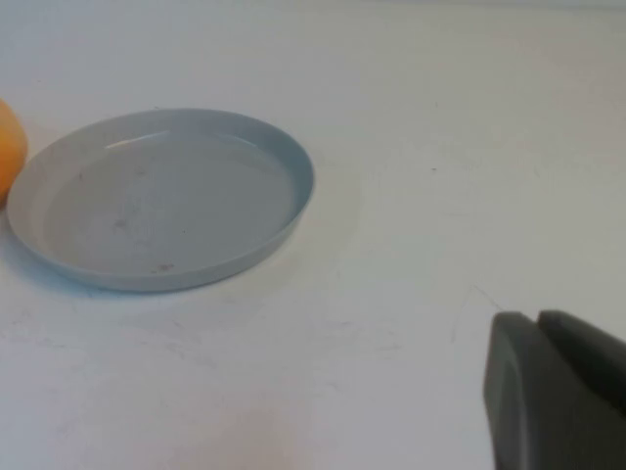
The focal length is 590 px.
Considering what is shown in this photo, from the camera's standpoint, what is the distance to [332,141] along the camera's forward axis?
0.458m

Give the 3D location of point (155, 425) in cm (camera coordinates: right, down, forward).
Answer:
(-6.8, 8.3, 26.8)

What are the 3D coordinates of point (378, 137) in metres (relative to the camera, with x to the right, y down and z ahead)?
(0.058, -0.082, 0.466)

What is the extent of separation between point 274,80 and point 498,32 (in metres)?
0.280

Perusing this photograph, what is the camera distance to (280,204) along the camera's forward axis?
1.272 feet

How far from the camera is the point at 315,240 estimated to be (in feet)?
1.211

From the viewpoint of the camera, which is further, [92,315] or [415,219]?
[415,219]

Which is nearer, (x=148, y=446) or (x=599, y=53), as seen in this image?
(x=148, y=446)

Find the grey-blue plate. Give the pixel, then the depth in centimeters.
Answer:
[161, 196], 39.0 centimeters

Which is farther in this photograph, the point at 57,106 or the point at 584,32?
the point at 584,32

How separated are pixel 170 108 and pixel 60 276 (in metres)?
0.200

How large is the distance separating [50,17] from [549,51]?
20.17 inches

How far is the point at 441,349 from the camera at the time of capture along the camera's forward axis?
12.20 inches

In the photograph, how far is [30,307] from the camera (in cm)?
31.6

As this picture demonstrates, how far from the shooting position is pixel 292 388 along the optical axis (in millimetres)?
286

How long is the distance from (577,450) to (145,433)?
0.229 metres

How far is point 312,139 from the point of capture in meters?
0.459

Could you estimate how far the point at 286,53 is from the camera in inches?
22.58
